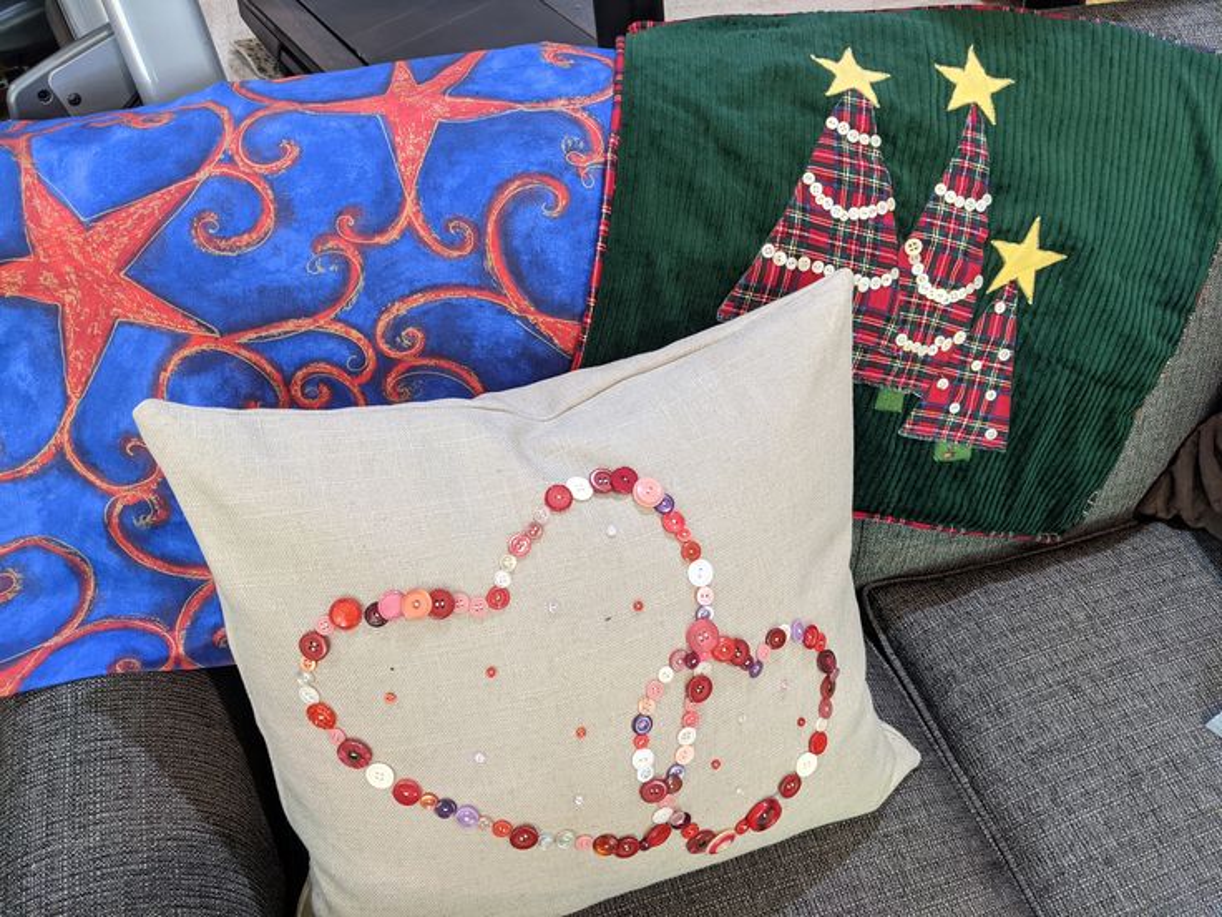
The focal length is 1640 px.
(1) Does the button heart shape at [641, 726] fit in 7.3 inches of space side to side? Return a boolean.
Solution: false
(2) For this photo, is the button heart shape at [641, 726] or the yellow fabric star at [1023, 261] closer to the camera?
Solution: the button heart shape
